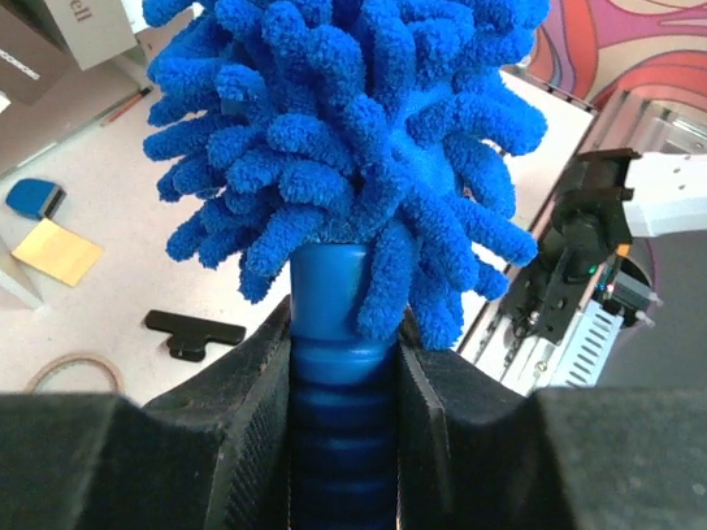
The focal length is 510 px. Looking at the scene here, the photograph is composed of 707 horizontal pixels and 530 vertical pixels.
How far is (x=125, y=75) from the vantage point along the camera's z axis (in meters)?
0.647

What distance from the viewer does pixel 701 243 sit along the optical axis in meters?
0.601

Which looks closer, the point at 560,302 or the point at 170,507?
the point at 170,507

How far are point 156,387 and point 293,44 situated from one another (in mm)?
463

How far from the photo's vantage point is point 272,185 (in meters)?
0.105

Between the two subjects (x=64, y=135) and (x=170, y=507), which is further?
(x=64, y=135)

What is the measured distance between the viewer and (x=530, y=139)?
0.346 feet

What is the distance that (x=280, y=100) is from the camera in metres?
0.101

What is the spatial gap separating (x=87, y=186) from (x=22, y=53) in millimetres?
319

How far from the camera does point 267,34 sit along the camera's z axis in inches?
3.65

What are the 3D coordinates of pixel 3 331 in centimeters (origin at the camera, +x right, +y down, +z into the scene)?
(-34.8, 6.6, 50.3)

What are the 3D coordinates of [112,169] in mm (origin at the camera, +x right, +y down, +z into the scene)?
(-286, -114, 597)

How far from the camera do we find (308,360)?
108mm

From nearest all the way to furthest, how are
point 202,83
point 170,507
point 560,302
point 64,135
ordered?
point 170,507 → point 202,83 → point 560,302 → point 64,135

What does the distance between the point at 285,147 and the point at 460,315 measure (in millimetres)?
50

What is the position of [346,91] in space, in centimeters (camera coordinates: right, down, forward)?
(-0.1, -3.2, 9.4)

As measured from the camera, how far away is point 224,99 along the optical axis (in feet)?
0.349

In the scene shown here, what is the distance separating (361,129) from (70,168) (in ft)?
2.001

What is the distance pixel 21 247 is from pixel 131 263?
0.378 feet

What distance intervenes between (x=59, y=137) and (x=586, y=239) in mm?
597

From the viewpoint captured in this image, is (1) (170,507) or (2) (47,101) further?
(2) (47,101)

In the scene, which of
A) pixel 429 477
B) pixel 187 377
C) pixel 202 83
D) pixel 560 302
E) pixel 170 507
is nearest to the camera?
pixel 170 507

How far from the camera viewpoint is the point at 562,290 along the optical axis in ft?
1.802
